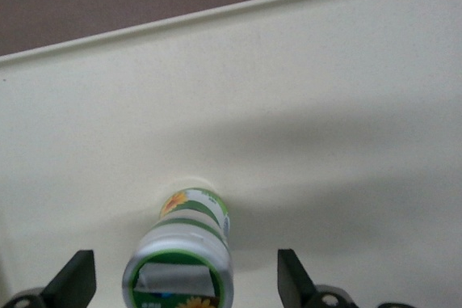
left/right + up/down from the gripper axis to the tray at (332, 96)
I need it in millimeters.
right by 93 mm / up by 78 mm
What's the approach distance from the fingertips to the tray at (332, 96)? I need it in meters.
about 0.06 m
